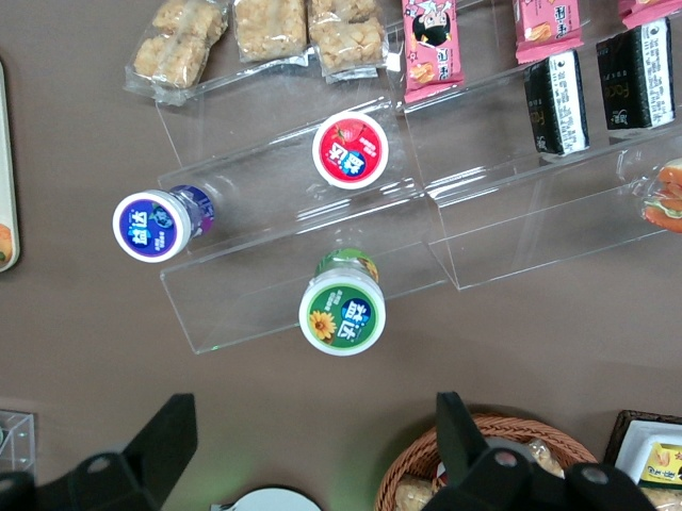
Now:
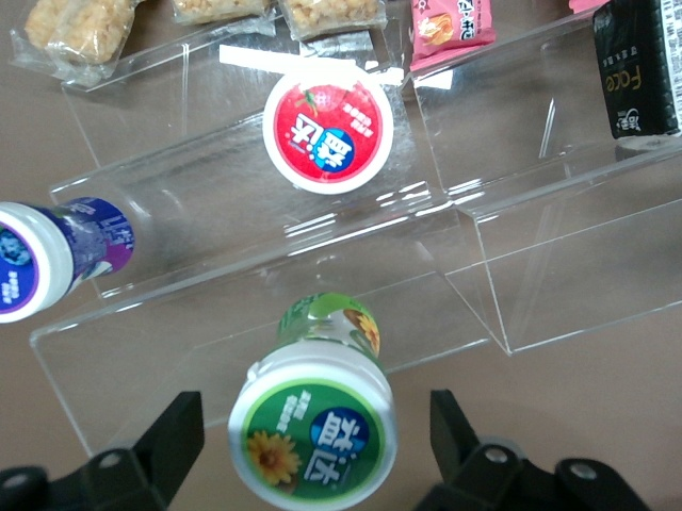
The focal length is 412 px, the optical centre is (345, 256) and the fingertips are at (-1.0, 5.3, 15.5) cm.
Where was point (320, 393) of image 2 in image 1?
[346, 291]
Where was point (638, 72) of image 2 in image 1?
[543, 115]
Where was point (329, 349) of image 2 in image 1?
[350, 271]
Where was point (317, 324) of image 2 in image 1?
[342, 262]
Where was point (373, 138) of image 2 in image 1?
[376, 157]
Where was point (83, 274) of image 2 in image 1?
[191, 235]
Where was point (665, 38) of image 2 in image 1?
[554, 98]
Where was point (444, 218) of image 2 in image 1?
[419, 204]
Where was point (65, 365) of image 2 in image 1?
[181, 291]
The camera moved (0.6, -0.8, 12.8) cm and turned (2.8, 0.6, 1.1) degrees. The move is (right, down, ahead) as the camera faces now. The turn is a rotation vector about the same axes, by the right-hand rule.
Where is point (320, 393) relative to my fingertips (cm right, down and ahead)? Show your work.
Match in image 1: (346, 291)
Lens distortion: small
Without the rotation = (346, 291) rotated by (-2.8, -0.6, -1.1) degrees = (343, 311)
Parallax in y = 311 - 393 = -82 px
Pixels from centre = 311 - 256 = 55 px
Depth = (focal length * move down - pixels from centre * move ahead) / parallax = (412 * (-0.8) - 55 * 12.8) / (-82) = (-329.6 - 704) / (-82) = -1033.6 / (-82) = 12.6 cm
Right of the camera = (x - centre x) * depth / focal length = (320 - 345) * 12.6 / 412 = -0.8 cm
Down from the camera = (y - centre y) * depth / focal length = (393 - 256) * 12.6 / 412 = 4.2 cm
Offset = (right, down, depth) - fingertips = (-0.8, 4.2, 12.6) - (-1.0, 5.3, 15.5) = (0.2, -1.1, -2.9) cm
Between the fingers? maybe
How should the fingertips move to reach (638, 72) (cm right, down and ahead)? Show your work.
Match in image 1: (543, 115)
Lens distortion: small
Without the rotation = (543, 115) rotated by (-2.8, -0.6, -1.1) degrees = (532, 134)
Parallax in x = 532 - 638 = -106 px
Pixels from centre = 532 - 345 = 187 px
Depth = (focal length * move right - pixels from centre * move ahead) / parallax = (412 * 0.6 - 187 * 12.8) / (-106) = (247.2 - 2393.6) / (-106) = -2146.4 / (-106) = 20.2 cm
Right of the camera: about 14.6 cm
Down from the camera: about -9.1 cm
Offset = (right, down, depth) - fingertips = (14.6, -9.1, 20.2) - (-1.0, 5.3, 15.5) = (15.6, -14.4, 4.7) cm
Between the fingers? no
